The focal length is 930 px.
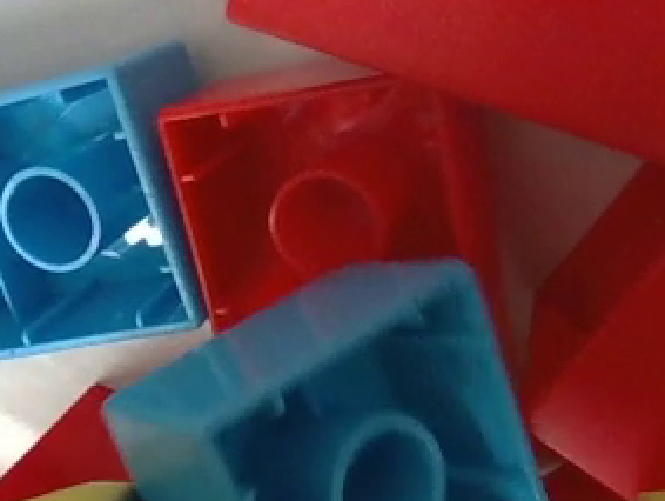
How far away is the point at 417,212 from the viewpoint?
0.328ft

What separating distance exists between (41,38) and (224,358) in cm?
6.2

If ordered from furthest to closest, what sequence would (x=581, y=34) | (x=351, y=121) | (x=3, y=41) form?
(x=3, y=41) > (x=351, y=121) > (x=581, y=34)

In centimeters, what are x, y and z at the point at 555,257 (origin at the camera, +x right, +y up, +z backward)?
(2.9, -0.1, -11.8)

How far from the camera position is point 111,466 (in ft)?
0.43

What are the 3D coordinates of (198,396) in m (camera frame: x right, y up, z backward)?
(-0.011, -0.012, -0.081)

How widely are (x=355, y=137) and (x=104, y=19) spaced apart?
44 millimetres

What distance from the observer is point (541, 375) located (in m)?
0.10

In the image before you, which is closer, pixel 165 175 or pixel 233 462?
pixel 233 462

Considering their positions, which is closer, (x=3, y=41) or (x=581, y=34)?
(x=581, y=34)

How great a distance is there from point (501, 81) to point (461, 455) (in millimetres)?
36

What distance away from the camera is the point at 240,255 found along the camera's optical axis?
4.24 inches

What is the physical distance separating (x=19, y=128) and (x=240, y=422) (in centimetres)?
5.8

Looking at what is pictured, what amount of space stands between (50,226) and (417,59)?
53mm

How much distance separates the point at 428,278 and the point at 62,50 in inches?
2.59

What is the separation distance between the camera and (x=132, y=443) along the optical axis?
3.28 inches

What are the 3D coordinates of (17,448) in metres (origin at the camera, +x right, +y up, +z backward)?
(-0.051, -0.032, -0.154)

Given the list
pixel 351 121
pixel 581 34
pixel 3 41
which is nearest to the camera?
pixel 581 34

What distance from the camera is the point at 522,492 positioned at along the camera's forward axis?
0.289ft

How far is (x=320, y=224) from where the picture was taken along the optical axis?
0.334ft

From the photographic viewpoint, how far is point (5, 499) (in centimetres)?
12.4

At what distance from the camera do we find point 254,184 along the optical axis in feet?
0.35

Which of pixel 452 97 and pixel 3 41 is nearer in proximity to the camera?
pixel 452 97
